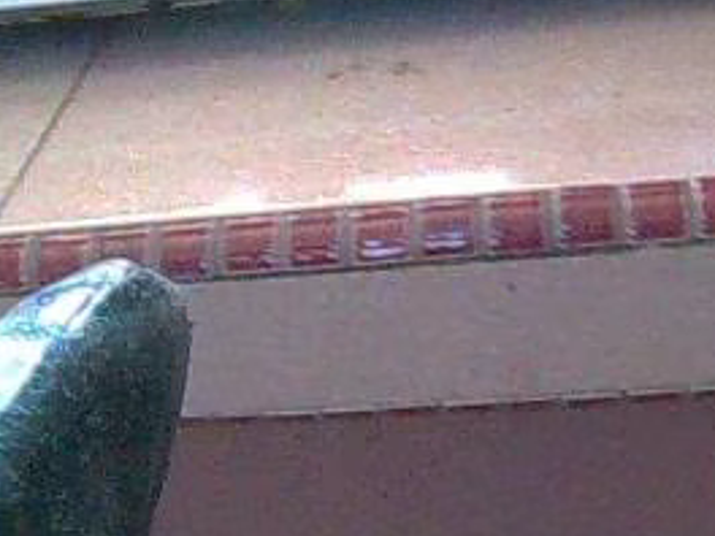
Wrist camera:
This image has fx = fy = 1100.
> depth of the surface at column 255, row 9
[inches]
16.3
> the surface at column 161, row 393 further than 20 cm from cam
No.
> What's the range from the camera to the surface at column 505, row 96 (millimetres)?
337
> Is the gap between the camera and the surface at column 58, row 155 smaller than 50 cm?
Yes.
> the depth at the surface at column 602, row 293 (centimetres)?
30.2
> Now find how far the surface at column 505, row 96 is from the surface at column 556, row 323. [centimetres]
7.5
